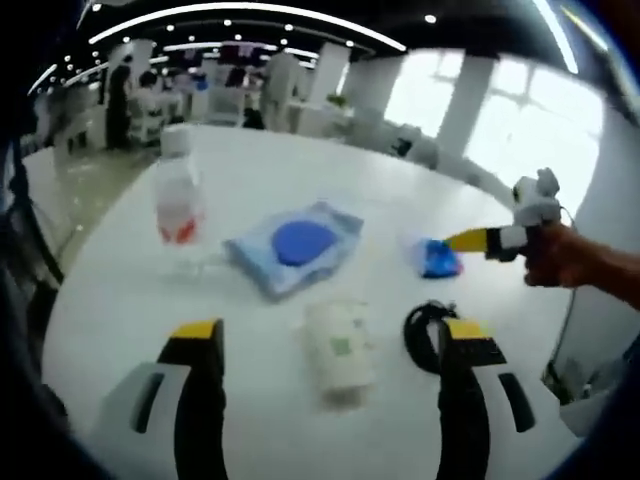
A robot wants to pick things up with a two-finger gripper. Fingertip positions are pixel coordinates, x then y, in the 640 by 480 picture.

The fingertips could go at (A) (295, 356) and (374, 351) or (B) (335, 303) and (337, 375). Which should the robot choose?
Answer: A

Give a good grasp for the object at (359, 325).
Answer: [[296, 360], [371, 334]]

